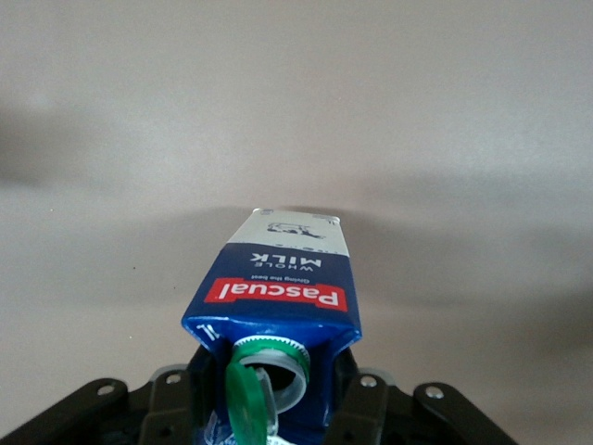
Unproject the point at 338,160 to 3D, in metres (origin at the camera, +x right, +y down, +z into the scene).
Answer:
(0.041, -0.069, 0.377)

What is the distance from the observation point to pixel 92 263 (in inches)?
15.49

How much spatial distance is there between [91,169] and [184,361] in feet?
0.774

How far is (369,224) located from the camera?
0.388m

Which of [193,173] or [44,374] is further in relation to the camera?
[44,374]

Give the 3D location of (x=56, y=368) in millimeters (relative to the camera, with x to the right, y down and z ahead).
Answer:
(-283, 165, 413)

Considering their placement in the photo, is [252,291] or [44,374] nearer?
[252,291]

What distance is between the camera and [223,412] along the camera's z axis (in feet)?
0.444

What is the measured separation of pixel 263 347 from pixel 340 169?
275 mm

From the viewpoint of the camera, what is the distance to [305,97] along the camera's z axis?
1.203 feet

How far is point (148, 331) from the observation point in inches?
15.99

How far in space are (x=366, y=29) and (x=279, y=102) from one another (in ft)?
0.370

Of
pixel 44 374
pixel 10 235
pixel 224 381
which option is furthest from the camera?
pixel 44 374

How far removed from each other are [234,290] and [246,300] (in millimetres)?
10

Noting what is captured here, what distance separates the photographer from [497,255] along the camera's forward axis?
395 millimetres

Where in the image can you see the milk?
[278, 297]

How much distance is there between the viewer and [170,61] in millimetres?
360

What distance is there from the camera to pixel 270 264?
0.184 m
